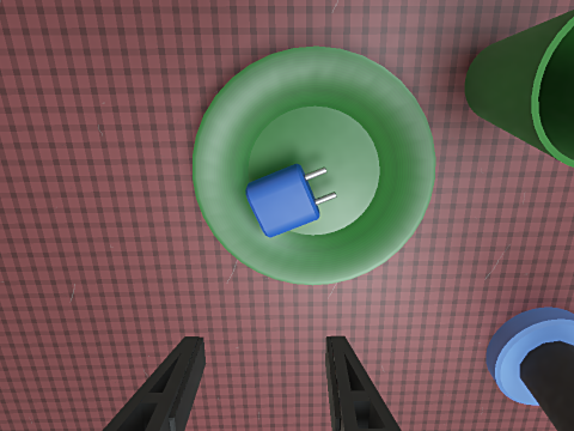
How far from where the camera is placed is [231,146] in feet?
0.874

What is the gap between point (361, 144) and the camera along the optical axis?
26.9 centimetres

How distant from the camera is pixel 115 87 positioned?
0.266m

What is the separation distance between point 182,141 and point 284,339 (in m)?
0.182

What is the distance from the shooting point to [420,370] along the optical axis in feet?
1.116

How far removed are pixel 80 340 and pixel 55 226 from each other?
4.09 inches

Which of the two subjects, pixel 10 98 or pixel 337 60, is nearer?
pixel 337 60

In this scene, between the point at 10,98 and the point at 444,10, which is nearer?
the point at 444,10

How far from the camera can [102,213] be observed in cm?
29.7

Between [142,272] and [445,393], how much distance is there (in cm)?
28.9

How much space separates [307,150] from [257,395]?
0.230m

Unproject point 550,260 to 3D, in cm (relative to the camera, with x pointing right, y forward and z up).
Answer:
(21.3, 29.9, -3.6)

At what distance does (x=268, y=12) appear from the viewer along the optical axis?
247 mm

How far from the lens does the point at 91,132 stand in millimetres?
277

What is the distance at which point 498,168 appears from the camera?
27.5cm

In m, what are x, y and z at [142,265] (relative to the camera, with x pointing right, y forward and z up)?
(-0.113, 0.311, -0.039)
